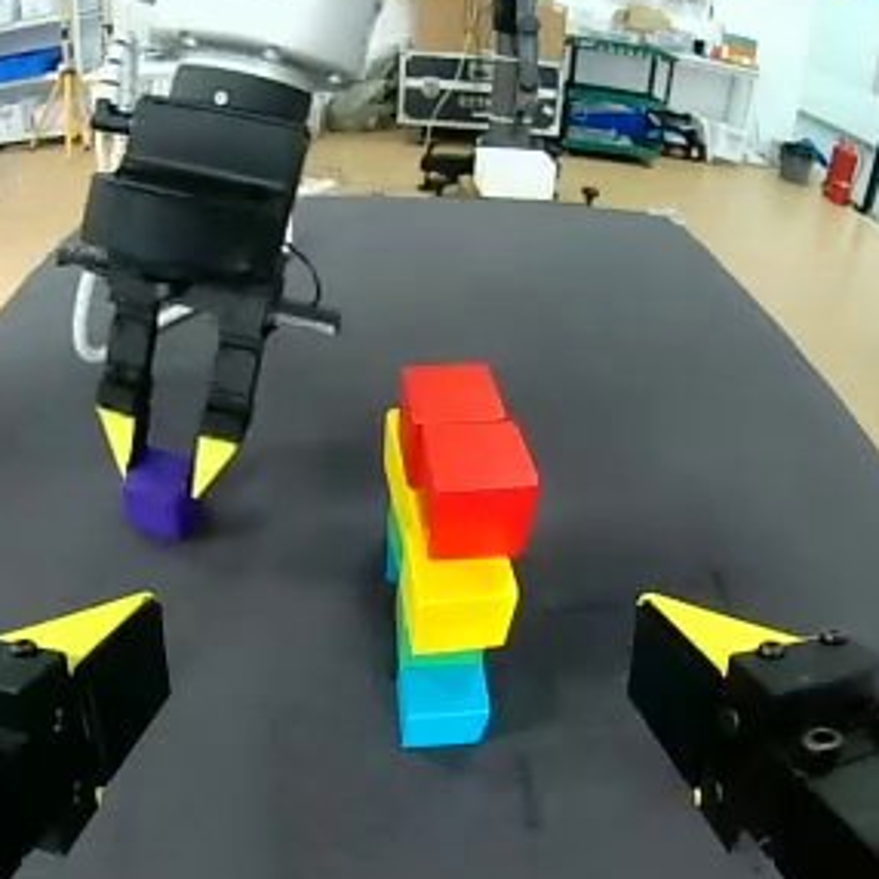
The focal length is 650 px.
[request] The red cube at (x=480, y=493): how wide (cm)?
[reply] 3.3
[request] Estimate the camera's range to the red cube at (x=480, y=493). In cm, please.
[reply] 17.8
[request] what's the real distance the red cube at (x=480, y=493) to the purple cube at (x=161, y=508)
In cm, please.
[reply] 17.9
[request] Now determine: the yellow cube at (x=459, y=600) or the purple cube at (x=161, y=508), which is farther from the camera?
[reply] purple cube
